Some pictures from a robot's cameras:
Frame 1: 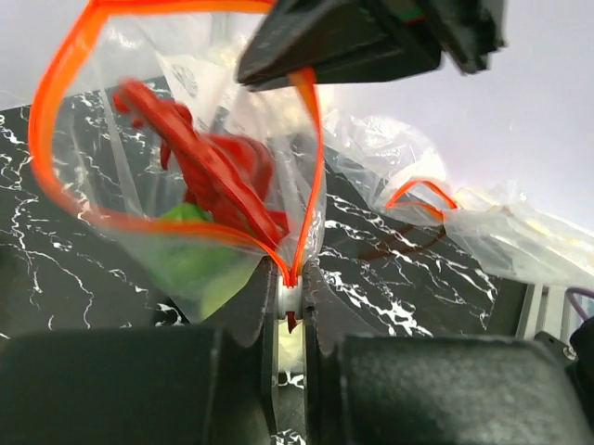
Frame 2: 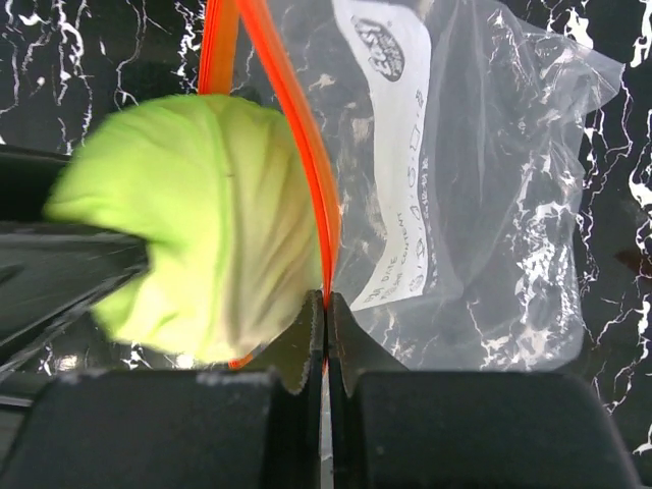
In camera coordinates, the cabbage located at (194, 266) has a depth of 12.6 centimetres.
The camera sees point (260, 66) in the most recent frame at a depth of 32.5 centimetres.
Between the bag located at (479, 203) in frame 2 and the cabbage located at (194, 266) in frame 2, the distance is 27.2 centimetres.
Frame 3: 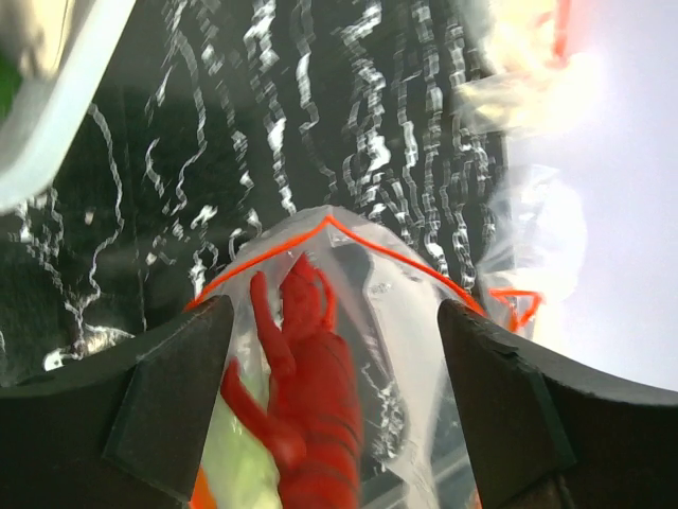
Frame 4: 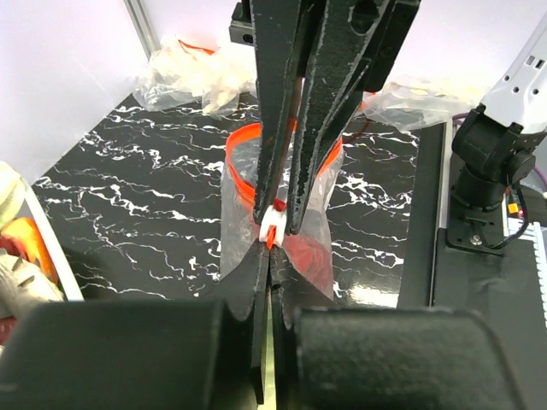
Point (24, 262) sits 40.2 centimetres from the camera.
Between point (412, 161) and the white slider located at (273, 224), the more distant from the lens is point (412, 161).
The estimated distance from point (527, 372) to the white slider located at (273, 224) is 38.2 centimetres.
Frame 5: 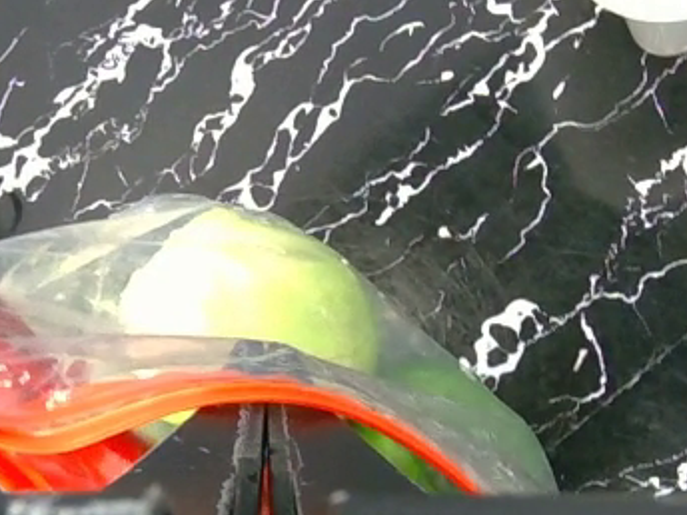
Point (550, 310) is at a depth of 38.5 centimetres.
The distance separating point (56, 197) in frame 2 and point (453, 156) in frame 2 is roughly 28.3 centimetres.
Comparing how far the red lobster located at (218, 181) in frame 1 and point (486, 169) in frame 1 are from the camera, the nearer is the red lobster located at (218, 181) in frame 1.
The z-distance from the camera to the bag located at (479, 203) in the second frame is 33.5 centimetres.
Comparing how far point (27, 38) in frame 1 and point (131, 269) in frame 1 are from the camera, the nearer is point (131, 269) in frame 1.
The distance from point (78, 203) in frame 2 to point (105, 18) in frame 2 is 28.2 centimetres.
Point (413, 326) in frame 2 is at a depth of 35.1 centimetres.
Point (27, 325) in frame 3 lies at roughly 25.9 centimetres from the camera.
